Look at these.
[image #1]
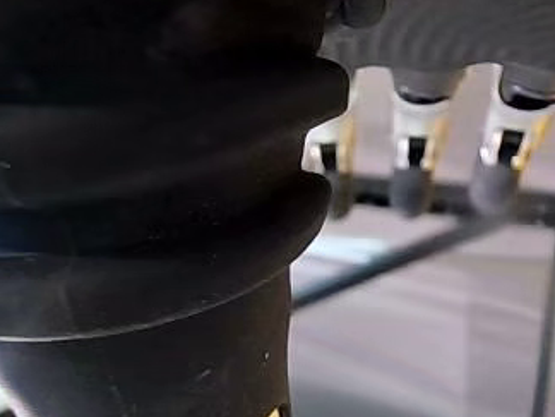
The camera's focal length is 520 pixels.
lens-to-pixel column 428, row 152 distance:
163 millimetres
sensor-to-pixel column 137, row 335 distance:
70 millimetres
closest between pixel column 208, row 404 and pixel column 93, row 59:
pixel column 93, row 59
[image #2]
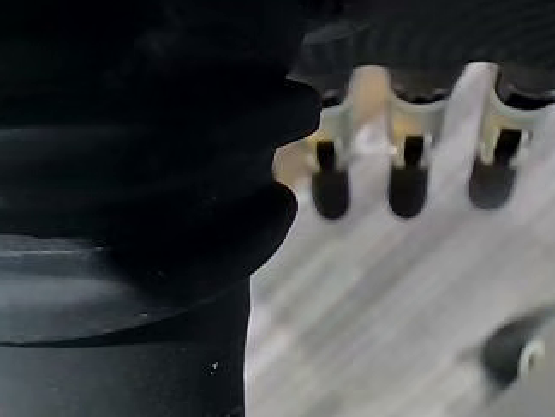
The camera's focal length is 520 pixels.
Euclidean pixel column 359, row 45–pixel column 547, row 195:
505 millimetres
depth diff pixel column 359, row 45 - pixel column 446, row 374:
-435 millimetres
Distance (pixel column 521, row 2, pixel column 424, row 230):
518 millimetres
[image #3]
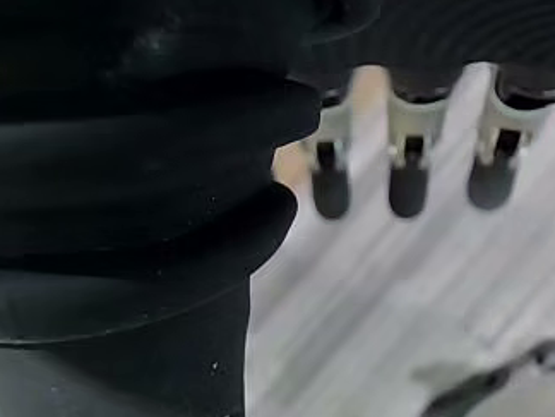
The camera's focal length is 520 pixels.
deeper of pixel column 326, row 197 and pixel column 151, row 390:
pixel column 326, row 197
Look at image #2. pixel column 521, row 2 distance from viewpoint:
81 millimetres
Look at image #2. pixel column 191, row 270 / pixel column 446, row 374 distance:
543 millimetres
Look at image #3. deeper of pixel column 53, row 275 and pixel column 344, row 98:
pixel column 344, row 98
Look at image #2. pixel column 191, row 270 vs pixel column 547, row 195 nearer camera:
pixel column 191, row 270
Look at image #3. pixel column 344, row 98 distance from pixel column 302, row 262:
471 millimetres
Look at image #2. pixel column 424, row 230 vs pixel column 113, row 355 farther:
pixel column 424, row 230
